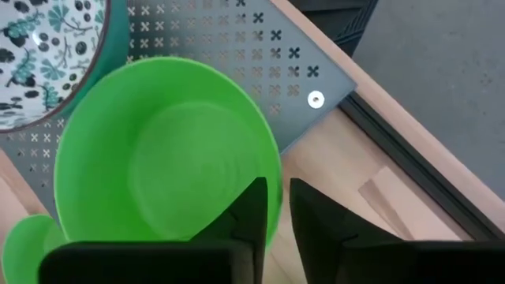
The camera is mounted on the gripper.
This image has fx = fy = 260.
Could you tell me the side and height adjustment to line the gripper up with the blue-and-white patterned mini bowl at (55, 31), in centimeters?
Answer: Left 14.7 centimeters, then up 6.8 centimeters
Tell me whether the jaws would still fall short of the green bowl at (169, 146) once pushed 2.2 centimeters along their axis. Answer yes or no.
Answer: Yes
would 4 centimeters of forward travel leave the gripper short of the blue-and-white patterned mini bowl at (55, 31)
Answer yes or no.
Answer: Yes
